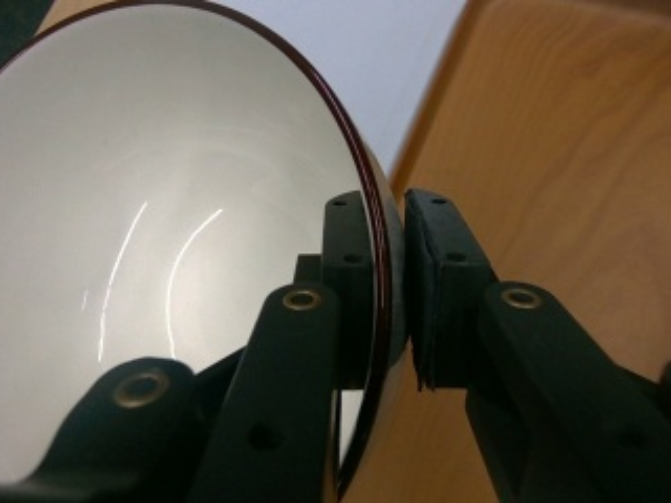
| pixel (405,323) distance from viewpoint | 9.3 cm |
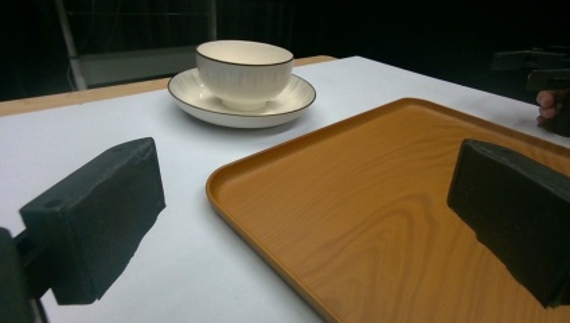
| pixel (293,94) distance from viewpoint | 40.4 cm |
